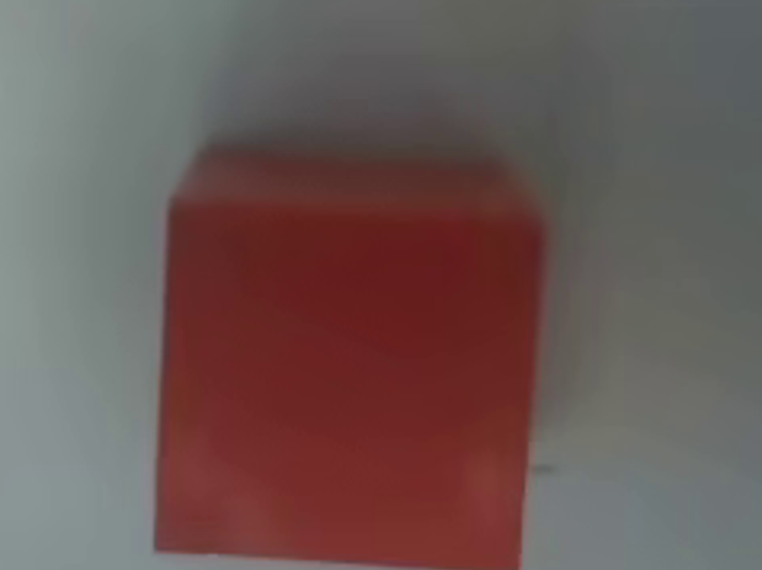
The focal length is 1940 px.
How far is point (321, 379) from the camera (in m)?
0.20
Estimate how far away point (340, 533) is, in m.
0.20
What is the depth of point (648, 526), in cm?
24.1
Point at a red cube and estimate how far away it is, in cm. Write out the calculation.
Location: (347, 405)
Edge pixels: (165, 349), (532, 372)
Size in the image = sqrt((532 - 165)^2 + (372 - 349)^2) = 368 px
True size: about 3.7 cm
Depth = focal length * true size / size in the image = 1940 * 3.7 / 368 = 19.5 cm
